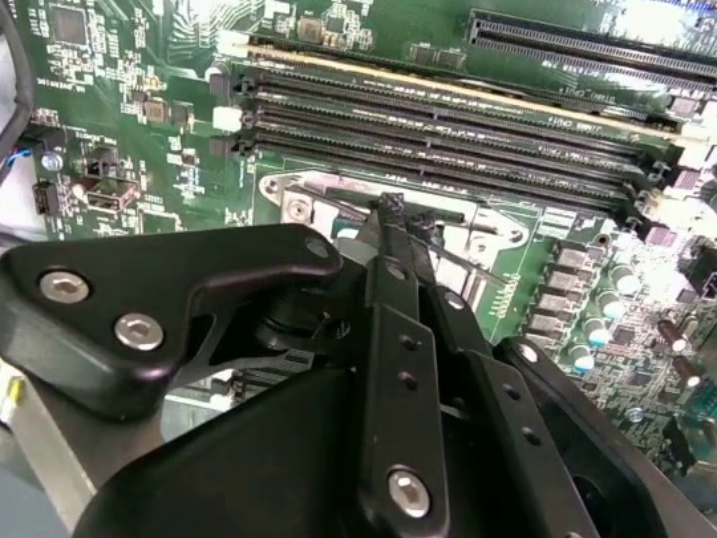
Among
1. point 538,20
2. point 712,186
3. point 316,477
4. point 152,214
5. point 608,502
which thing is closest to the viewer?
point 316,477

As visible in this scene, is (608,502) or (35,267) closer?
(35,267)

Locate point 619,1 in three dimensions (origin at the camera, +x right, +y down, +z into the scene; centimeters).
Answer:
(7.7, -7.9, 15.6)

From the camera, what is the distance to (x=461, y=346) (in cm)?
10.7

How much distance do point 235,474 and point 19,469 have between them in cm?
4.0

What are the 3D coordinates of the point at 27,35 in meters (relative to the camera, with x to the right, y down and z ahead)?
(-0.115, -0.081, 0.179)

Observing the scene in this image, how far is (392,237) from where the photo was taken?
14.2cm

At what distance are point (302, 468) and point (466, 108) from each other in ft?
0.46

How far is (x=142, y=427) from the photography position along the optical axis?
0.234ft

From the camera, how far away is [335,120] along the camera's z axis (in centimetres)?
17.9

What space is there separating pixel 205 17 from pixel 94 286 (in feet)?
0.42

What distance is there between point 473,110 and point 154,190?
0.12 metres

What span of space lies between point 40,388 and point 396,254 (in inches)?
3.35

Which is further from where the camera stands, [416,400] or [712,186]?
[712,186]

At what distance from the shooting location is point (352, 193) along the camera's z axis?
0.20 m

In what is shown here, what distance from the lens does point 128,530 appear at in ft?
0.17

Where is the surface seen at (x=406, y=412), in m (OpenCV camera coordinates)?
(0.007, 0.020, 0.075)

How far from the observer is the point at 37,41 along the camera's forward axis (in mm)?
180

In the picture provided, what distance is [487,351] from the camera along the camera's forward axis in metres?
0.11

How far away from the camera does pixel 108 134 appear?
196 mm

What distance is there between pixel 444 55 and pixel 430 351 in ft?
0.37

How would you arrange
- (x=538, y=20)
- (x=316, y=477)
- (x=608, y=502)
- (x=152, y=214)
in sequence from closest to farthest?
1. (x=316, y=477)
2. (x=608, y=502)
3. (x=538, y=20)
4. (x=152, y=214)

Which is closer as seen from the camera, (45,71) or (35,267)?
(35,267)
